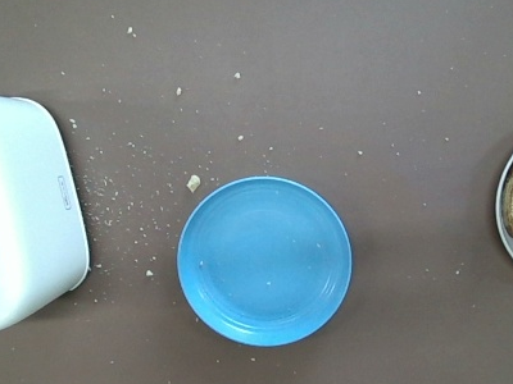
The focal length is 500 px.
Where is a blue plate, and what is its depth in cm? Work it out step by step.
Location: (264, 255)
Endpoints: (177, 261), (350, 261)
Span in pixels = 350 - 177 = 173 px
Real span: about 19.7 cm
Depth = focal length * real span / span in pixels = 500 * 19.7 / 173 = 56.9 cm
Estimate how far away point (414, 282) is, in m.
0.58
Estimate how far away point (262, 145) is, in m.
0.57
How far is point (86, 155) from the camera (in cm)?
57.7
